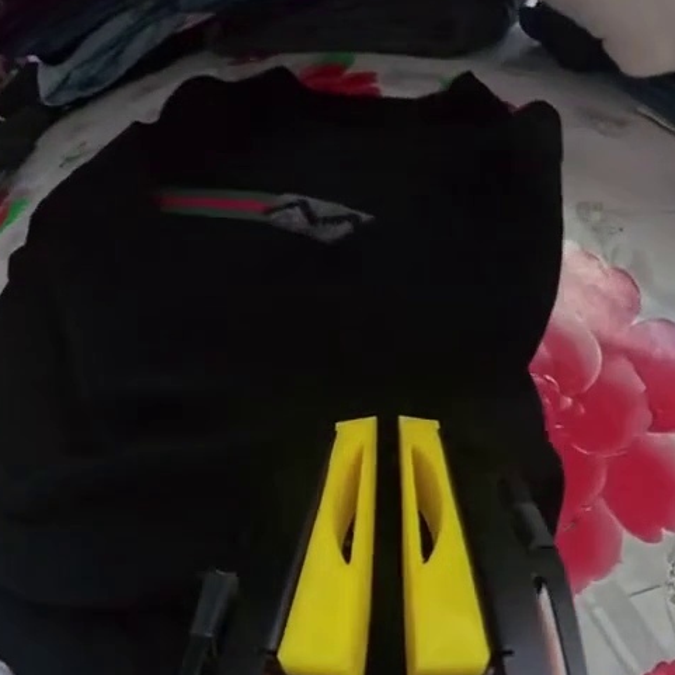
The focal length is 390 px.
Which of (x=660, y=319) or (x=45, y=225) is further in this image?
(x=45, y=225)

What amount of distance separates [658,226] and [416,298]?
0.754 ft

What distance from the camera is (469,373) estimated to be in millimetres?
232

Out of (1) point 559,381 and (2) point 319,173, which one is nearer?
(1) point 559,381

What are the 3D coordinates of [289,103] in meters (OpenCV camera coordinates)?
(-0.054, -0.266, 0.415)

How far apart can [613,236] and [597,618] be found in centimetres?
27.4

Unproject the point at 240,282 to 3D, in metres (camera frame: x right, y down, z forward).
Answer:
(-0.073, -0.043, 0.299)

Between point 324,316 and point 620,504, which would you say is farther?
point 324,316

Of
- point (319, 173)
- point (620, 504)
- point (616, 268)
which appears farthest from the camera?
point (319, 173)

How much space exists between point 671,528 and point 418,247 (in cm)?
24.8

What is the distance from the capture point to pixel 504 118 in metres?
0.322

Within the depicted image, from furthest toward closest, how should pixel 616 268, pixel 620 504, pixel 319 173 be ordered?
1. pixel 319 173
2. pixel 616 268
3. pixel 620 504

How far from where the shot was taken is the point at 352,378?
0.244m

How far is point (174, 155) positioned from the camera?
0.408m

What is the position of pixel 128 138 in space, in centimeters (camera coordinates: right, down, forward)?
(-25.7, -26.0, 43.7)

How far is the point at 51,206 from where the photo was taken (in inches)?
15.42

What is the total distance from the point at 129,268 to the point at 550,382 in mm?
346

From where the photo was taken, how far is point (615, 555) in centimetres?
16.6

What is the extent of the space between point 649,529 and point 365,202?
303 mm

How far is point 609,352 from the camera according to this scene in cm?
22.4

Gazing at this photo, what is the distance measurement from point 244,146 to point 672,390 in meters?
0.427

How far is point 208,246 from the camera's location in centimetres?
32.6

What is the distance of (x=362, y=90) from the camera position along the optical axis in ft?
1.375
